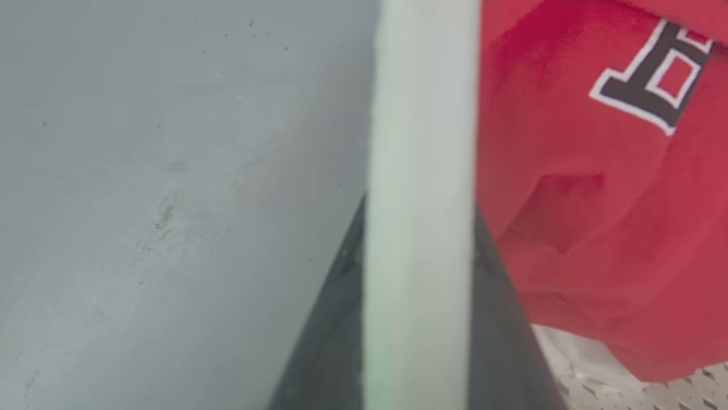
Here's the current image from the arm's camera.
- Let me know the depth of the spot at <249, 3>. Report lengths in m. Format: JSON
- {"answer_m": 0.452}
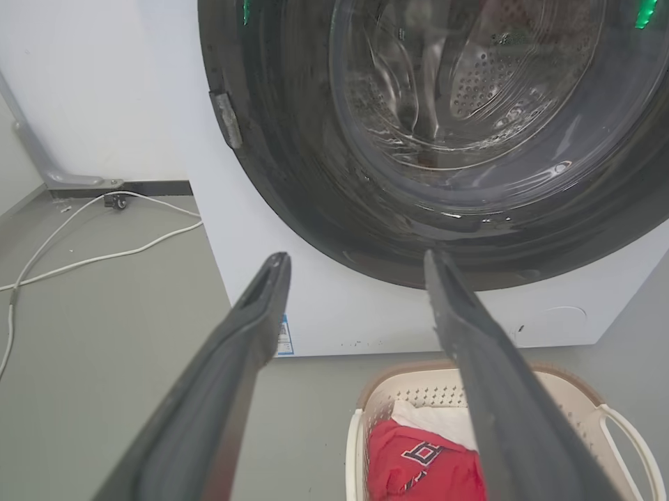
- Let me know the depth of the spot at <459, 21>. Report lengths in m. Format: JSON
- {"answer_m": 0.317}
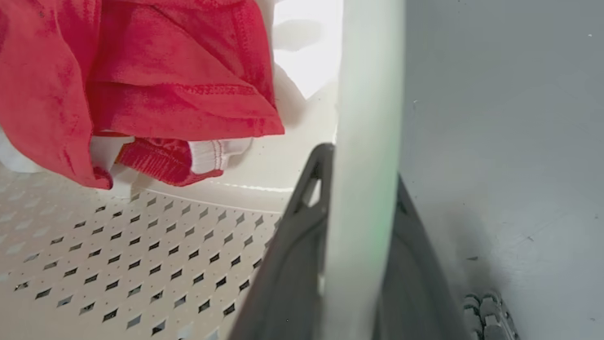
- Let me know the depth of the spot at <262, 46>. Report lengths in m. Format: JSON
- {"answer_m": 0.239}
